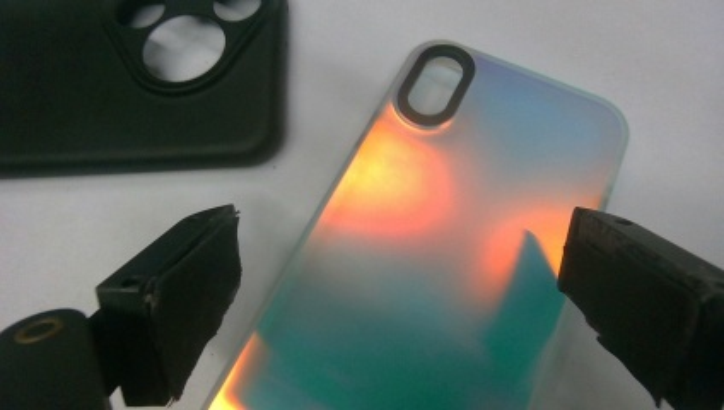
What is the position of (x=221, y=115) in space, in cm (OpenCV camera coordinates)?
(-4.4, -2.9, 11.8)

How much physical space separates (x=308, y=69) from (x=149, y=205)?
0.071 m

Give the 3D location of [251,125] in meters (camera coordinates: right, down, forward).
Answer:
(-0.034, -0.025, 0.117)

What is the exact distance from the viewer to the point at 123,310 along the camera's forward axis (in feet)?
0.192

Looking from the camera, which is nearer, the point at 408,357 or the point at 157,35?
the point at 408,357

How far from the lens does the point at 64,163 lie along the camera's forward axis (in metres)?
0.117

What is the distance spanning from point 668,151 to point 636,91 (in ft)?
0.076

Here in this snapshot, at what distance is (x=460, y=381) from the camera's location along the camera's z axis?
10.1 centimetres

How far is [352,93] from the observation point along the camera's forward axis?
0.130 meters

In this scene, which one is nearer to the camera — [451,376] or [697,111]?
[451,376]

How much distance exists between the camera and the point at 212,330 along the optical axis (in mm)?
77

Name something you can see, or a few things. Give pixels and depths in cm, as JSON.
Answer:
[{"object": "iridescent phone case", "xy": [444, 257], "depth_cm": 11.1}]

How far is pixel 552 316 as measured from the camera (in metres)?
0.105

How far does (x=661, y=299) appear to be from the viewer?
0.062 metres

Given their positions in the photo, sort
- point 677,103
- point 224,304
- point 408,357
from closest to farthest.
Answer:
point 224,304, point 408,357, point 677,103

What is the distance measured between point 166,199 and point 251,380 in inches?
2.48

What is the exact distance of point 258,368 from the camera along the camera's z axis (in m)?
0.104

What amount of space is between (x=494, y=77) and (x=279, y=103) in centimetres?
7.4
